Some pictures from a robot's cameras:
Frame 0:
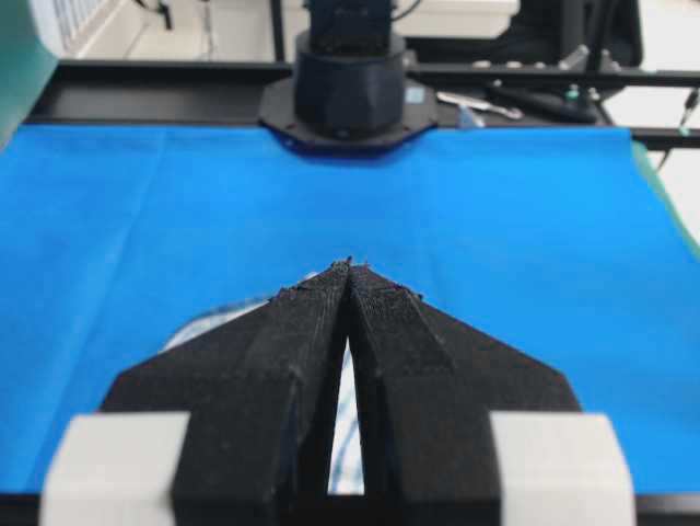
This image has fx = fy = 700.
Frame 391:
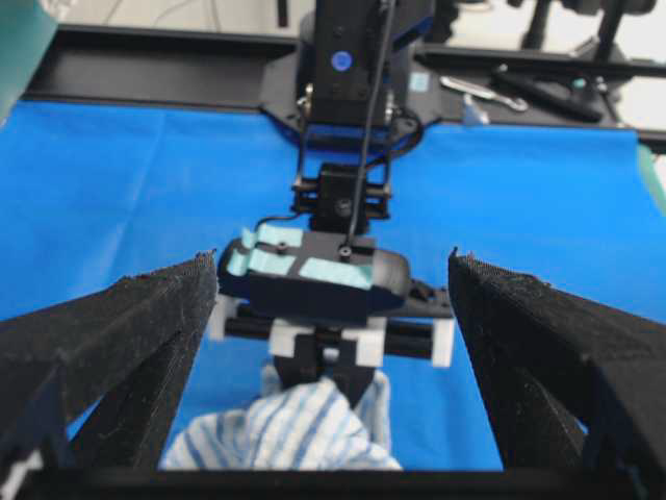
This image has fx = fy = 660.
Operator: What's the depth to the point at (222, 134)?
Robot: 28.4 inches.
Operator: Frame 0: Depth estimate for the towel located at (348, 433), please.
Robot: 17.2 inches.
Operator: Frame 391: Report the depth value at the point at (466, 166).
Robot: 27.4 inches.
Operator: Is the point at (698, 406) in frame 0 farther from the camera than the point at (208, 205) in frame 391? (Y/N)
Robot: N.
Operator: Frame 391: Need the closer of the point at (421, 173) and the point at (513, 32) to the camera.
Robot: The point at (421, 173).
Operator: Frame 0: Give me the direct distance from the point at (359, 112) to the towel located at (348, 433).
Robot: 16.6 inches.
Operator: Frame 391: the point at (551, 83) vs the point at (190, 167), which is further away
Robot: The point at (551, 83).
